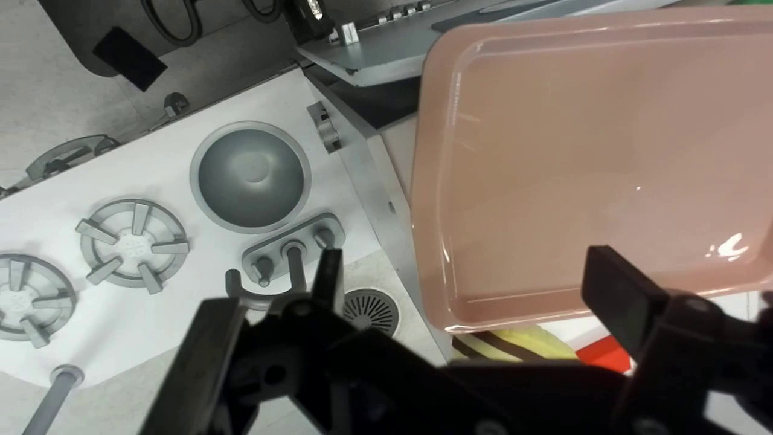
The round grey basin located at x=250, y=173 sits 64 cm from the camera.
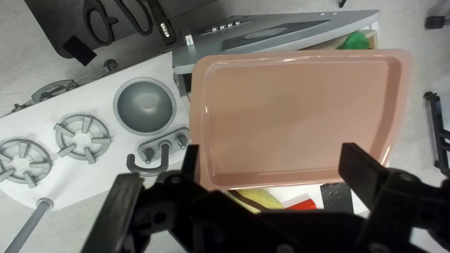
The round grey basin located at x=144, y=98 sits 70 cm from the camera.
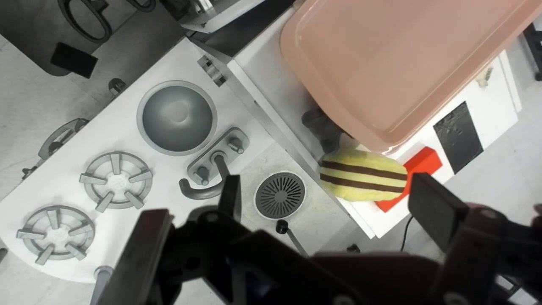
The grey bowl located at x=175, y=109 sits 66 cm from the camera.
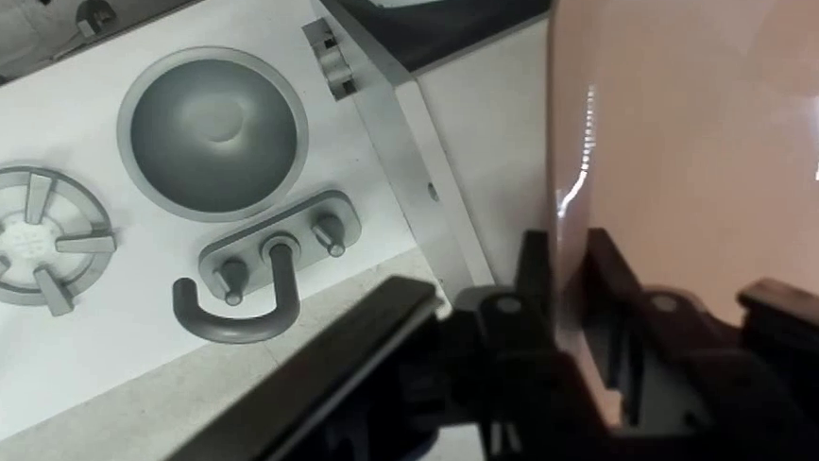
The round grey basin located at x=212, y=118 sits 63 cm from the camera.
